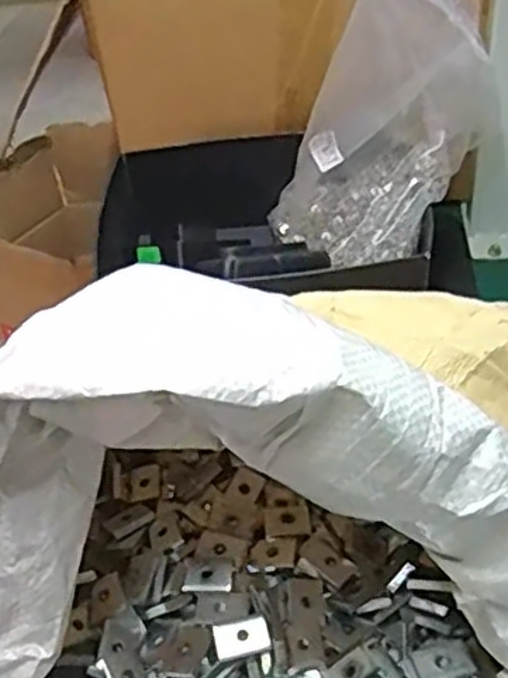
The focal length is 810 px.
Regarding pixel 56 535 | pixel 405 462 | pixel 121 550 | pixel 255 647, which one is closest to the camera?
pixel 405 462

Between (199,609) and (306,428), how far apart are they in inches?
6.37

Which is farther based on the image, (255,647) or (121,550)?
(121,550)

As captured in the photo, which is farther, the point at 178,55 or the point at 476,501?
the point at 178,55

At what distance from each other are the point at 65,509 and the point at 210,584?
11.8 centimetres

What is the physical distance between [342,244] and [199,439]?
31.1 centimetres

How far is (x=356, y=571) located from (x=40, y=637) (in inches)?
7.00

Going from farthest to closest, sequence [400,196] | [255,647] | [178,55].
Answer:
[178,55]
[400,196]
[255,647]

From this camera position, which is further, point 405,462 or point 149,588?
point 149,588

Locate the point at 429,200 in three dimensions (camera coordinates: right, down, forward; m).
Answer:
(0.132, -0.102, 0.624)

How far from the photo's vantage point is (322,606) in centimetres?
42.5

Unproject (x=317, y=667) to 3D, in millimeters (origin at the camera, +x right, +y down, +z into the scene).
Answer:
(32, 166, 394)

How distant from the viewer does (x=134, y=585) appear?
1.413ft

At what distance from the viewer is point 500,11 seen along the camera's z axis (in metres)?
0.623

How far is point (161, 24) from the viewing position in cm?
69.4

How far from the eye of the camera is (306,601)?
425 mm

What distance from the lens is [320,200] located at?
70.2cm

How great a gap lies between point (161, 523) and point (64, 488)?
132mm

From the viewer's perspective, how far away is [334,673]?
39.3cm

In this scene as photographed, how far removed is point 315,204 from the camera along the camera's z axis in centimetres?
70.1

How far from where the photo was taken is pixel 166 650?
40.8 cm

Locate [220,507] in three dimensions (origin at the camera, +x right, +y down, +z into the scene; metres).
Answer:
(-0.020, 0.101, 0.478)

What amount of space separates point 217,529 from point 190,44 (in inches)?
16.81
